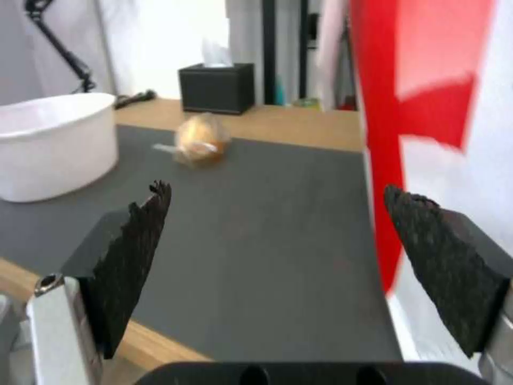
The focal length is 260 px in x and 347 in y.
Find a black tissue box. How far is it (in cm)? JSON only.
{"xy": [216, 89], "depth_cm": 74.9}
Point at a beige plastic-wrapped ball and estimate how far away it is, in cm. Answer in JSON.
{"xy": [200, 142], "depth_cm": 48.3}
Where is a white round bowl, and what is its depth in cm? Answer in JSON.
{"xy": [53, 142], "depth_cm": 39.1}
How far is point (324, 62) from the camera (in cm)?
24.3
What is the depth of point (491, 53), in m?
0.14
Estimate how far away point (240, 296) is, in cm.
27.3
